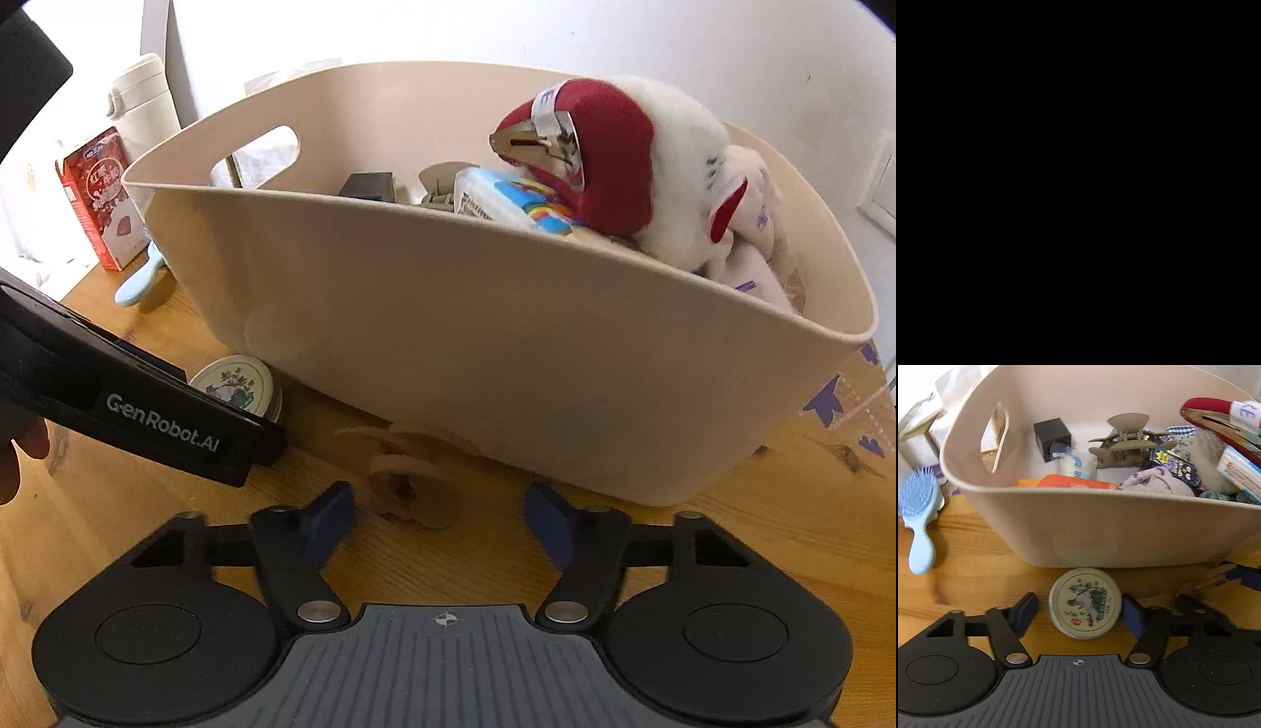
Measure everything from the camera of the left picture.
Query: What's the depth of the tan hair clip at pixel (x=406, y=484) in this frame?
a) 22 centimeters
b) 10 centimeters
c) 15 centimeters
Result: c
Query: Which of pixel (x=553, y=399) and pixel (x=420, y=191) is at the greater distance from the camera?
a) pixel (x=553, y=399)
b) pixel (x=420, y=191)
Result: b
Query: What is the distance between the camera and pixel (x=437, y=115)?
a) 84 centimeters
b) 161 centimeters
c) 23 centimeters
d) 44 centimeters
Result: c
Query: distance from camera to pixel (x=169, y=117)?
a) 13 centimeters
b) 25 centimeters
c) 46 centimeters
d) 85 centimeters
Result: b
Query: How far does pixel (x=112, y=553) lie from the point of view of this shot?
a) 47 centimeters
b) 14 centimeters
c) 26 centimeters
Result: b
